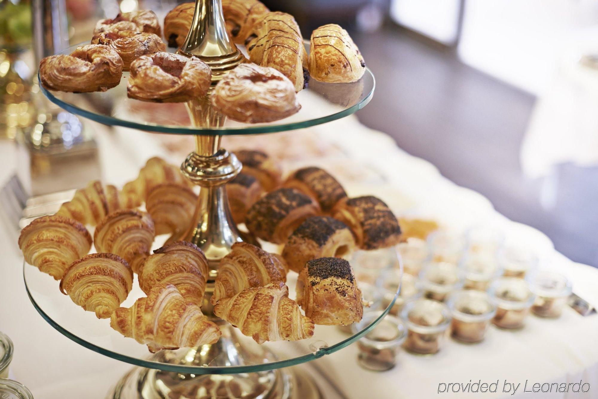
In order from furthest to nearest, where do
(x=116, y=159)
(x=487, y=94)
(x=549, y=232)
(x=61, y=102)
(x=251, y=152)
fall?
1. (x=487, y=94)
2. (x=549, y=232)
3. (x=116, y=159)
4. (x=251, y=152)
5. (x=61, y=102)

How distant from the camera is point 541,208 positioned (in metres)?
2.62

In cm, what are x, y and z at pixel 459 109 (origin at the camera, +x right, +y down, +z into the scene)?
(99, -55, 364)

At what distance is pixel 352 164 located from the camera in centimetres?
144

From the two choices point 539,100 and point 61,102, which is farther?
point 539,100

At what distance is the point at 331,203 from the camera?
1057 millimetres

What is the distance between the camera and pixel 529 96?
3730 millimetres

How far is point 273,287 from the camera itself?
0.74 m

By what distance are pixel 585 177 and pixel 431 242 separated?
7.11 ft

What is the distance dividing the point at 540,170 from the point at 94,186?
7.51ft

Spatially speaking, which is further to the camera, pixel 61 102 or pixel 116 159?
pixel 116 159

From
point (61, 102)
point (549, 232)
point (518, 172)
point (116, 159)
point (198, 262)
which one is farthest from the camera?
point (518, 172)

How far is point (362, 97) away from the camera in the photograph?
727 mm

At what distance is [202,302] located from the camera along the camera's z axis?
83cm

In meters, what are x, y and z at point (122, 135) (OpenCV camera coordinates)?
(-0.46, -0.17, 1.55)

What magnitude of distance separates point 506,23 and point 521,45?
0.24m

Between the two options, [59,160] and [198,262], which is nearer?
[198,262]

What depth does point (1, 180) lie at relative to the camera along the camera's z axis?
1.31 m

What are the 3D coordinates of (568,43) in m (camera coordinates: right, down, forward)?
(1.65, -0.95, 3.63)

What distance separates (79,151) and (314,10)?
382 centimetres

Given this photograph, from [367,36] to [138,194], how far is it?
4070mm

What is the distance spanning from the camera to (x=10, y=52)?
63.2 inches

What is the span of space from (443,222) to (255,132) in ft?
2.33
